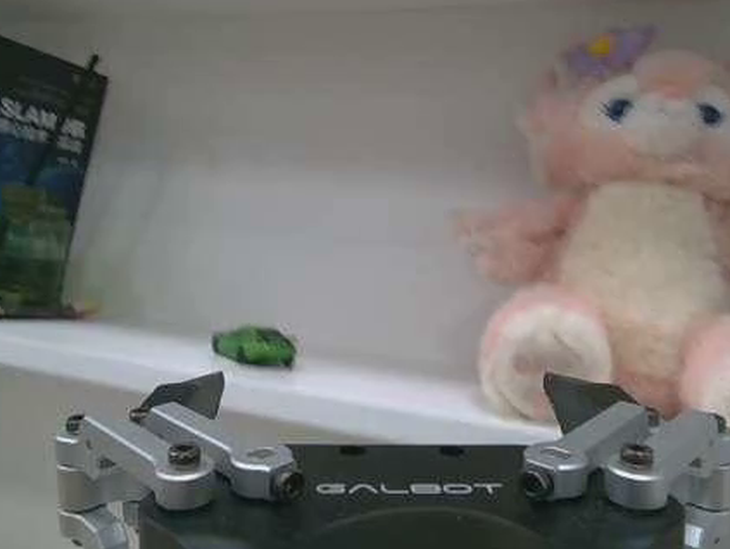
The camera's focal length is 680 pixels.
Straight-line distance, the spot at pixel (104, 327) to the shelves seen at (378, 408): 32.4 centimetres.
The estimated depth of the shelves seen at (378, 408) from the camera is 36.3 centimetres.
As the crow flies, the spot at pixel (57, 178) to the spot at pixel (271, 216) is 24.0 centimetres.
